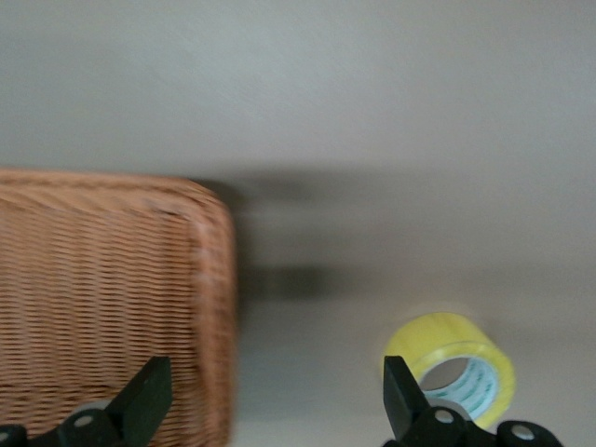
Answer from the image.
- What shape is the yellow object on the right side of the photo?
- It is shaped like a ring.
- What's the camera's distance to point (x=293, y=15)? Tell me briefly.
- Point (x=293, y=15) sits 0.266 m from the camera.
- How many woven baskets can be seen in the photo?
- There is one woven basket.
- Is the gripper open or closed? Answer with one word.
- Open
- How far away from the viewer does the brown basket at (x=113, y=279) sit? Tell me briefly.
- From where the picture was taken, the brown basket at (x=113, y=279) is about 0.305 m away.
